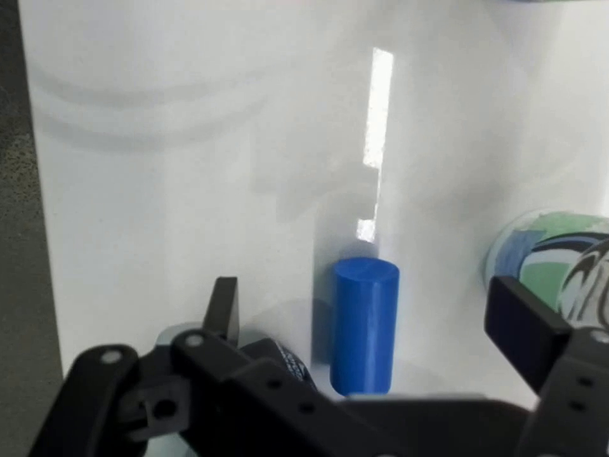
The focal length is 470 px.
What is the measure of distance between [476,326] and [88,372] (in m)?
0.226

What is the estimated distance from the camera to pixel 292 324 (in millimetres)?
243

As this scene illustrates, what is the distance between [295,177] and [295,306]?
0.224 ft

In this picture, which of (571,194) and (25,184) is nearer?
(571,194)

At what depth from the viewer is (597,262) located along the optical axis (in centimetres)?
19.4

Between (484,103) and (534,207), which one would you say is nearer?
(484,103)

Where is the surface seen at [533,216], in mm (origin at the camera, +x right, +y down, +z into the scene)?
(118, -6, 248)

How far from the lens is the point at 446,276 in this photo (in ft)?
0.834

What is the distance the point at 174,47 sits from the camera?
0.616 ft

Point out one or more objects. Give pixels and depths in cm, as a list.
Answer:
- cylinder (363,331): 22.7 cm
- white bench (175,210): 21.0 cm

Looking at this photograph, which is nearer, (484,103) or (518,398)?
(484,103)

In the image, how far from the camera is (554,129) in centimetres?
23.7

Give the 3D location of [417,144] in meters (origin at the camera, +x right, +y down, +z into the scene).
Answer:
(0.053, -0.040, 0.225)

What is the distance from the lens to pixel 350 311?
0.742ft

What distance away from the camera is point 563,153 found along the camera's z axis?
0.797 feet

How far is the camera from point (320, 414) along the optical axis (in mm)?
82

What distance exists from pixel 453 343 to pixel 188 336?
19.8 cm

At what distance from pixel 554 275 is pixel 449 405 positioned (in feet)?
0.457
